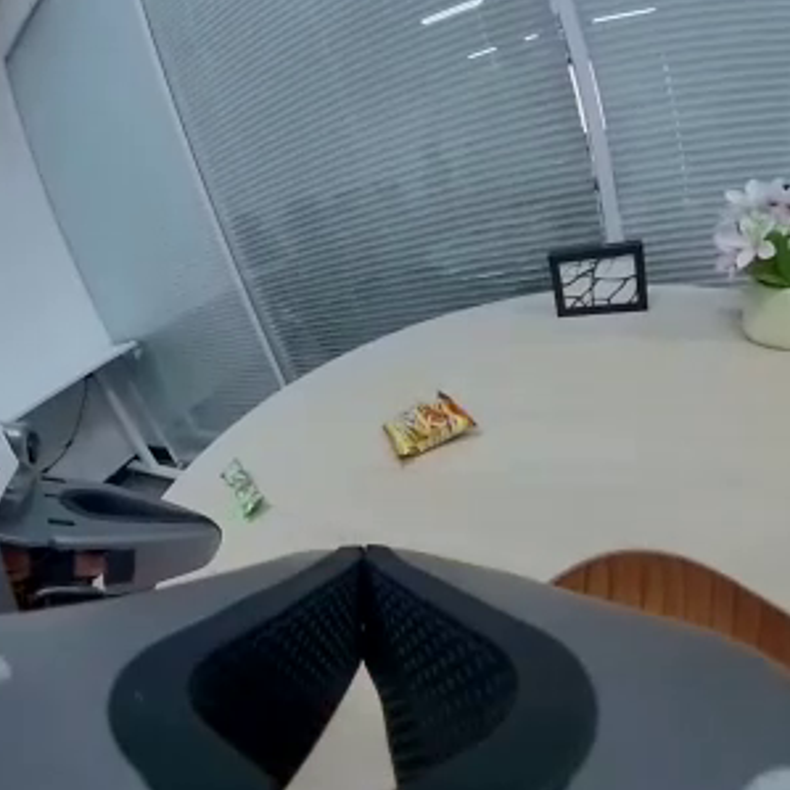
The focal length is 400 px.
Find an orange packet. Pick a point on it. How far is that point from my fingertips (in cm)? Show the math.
Where the fingertips would meet: pixel (354, 542), depth ≈ 10.7 cm
Orange packet: pixel (429, 429), depth ≈ 43.4 cm
Forward = object depth - fingertip depth = 43.4 - 10.7 = 32.7 cm
Right of the fingertips ≈ 6.3 cm
Down from the fingertips ≈ 2.9 cm
Total distance = √(forward² + right² + down²) = √(32.7² + 6.3² + 2.9²) = 33.4 cm
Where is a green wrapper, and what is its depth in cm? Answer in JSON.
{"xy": [244, 484], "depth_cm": 46.4}
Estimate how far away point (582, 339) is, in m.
0.557
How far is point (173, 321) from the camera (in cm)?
152.1
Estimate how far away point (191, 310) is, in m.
1.444
